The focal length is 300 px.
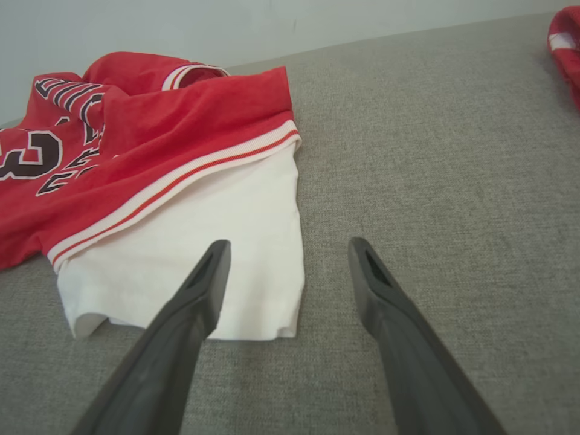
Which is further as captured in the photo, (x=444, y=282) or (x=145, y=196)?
(x=145, y=196)

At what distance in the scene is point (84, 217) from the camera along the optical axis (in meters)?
0.16

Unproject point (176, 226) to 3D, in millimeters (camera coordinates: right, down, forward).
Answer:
(-58, 5, 153)

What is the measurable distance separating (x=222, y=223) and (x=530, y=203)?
141 mm

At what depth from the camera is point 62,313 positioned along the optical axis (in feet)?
0.47

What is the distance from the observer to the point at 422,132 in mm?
165

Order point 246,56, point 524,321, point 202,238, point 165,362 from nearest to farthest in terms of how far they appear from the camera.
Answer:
point 165,362, point 524,321, point 202,238, point 246,56

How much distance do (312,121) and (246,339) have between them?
5.44 inches

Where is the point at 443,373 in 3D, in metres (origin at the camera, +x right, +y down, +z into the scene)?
(0.030, 0.031, 0.056)

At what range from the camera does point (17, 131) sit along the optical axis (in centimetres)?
21.7

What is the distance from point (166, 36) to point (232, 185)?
0.42 m

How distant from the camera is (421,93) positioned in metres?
0.19

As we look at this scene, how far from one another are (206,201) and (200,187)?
10mm

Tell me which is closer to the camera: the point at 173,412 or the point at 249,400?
the point at 173,412

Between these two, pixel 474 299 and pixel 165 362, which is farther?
pixel 474 299

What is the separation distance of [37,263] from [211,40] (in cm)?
41.6

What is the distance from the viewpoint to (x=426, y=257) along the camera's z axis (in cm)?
12.1

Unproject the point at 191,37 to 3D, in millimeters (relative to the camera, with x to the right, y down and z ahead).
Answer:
(-150, -275, 453)

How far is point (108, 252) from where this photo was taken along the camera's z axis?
0.475ft

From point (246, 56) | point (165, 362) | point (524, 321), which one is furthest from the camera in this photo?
point (246, 56)

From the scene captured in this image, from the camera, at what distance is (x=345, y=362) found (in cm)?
10.6

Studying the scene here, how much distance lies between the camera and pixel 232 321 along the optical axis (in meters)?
0.12

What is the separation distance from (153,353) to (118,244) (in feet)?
0.34
